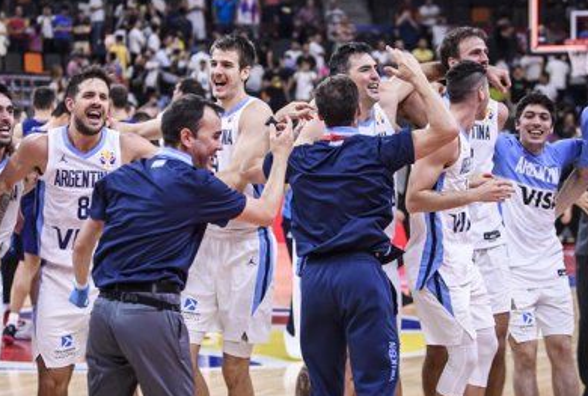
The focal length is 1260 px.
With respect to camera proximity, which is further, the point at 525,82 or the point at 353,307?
the point at 525,82

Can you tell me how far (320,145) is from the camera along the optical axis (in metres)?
6.04

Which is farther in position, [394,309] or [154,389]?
[394,309]

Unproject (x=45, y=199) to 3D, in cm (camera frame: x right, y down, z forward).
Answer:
(-130, 1, 653)

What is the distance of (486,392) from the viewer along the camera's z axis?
7.30 m

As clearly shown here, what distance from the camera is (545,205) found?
752cm

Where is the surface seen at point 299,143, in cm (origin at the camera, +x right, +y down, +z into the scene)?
(3, -27, 629)

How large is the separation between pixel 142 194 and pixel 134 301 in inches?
17.8

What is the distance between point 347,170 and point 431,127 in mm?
447

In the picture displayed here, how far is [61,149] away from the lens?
254 inches

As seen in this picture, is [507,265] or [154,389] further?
[507,265]

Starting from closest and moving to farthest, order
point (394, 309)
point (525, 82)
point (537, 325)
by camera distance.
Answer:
1. point (394, 309)
2. point (537, 325)
3. point (525, 82)

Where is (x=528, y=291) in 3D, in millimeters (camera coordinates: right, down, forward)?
(1369, 546, 7364)

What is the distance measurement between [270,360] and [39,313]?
4957 mm

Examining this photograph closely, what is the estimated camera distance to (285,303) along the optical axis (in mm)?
14358

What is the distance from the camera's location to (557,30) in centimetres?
1982

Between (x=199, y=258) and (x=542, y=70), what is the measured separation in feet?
60.9

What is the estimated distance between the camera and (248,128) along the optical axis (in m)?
6.90

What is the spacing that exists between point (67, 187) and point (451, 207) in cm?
197

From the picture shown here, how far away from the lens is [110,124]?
761 cm

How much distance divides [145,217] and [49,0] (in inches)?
778

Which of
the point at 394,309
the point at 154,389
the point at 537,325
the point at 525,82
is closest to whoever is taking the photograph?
the point at 154,389

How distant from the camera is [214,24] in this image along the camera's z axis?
25379mm
